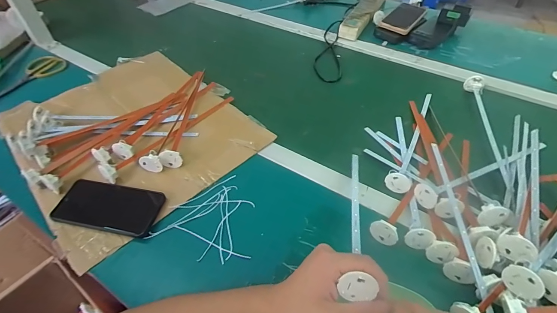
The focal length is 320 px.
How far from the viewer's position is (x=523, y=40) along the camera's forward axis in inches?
33.02

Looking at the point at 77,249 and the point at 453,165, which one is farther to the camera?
the point at 453,165

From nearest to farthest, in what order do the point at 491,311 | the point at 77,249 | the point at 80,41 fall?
the point at 491,311 → the point at 77,249 → the point at 80,41

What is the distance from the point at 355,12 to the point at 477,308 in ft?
2.624

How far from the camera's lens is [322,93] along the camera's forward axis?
28.03 inches

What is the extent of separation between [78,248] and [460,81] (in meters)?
0.819

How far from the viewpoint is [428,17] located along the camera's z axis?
0.887 m

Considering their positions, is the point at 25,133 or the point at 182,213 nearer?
the point at 182,213

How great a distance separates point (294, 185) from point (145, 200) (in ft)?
0.809

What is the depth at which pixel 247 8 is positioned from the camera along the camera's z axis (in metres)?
1.047

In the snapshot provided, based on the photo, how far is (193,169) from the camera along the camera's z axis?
0.554m

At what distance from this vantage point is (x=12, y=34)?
0.920m

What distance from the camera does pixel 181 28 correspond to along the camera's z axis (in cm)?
101.6

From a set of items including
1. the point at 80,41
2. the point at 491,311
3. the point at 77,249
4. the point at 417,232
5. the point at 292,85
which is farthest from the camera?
the point at 80,41

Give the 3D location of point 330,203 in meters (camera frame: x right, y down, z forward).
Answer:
(0.083, 0.074, 0.501)

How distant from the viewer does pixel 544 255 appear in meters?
0.399

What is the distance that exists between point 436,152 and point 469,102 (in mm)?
277

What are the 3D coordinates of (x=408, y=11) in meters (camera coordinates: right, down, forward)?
(0.364, -0.405, 0.883)

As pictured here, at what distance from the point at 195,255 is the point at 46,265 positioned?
2.462ft

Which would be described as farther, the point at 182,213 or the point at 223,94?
the point at 223,94

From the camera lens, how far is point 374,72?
75.9cm

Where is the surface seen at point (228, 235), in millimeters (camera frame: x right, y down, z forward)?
(-75, 118, 473)

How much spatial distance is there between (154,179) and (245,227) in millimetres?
196
